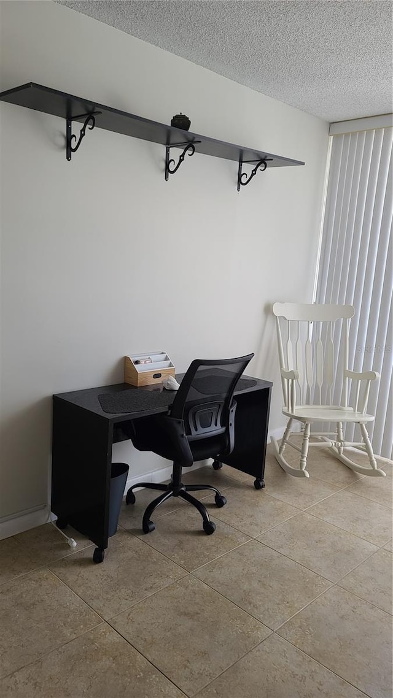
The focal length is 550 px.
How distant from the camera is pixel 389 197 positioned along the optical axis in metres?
3.81

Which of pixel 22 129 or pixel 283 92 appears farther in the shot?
pixel 283 92

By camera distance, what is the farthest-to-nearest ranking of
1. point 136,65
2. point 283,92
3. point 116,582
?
point 283,92 → point 136,65 → point 116,582

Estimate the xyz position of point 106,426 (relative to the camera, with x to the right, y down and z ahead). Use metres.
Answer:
(-0.39, 0.34, 2.37)

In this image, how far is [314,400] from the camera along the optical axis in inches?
173

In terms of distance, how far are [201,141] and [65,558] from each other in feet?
7.03

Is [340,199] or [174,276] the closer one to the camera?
[174,276]

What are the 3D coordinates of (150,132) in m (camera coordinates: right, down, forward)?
(-0.22, -1.05, 2.67)

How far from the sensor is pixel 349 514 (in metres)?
3.09

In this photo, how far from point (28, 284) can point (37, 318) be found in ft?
0.54

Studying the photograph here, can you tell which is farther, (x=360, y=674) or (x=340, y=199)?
(x=340, y=199)

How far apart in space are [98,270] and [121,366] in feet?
1.79

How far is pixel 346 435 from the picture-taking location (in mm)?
4141

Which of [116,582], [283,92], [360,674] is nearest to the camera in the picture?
[360,674]

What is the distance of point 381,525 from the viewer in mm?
2986

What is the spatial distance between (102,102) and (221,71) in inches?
33.8

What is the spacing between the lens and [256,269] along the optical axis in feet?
12.3

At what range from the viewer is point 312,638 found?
2080 millimetres

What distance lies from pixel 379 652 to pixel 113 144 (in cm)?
250

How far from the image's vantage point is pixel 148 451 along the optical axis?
287 centimetres

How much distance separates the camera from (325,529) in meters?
2.91

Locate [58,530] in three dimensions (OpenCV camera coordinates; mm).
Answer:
(-681, 895, 2701)

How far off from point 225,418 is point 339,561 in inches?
34.2
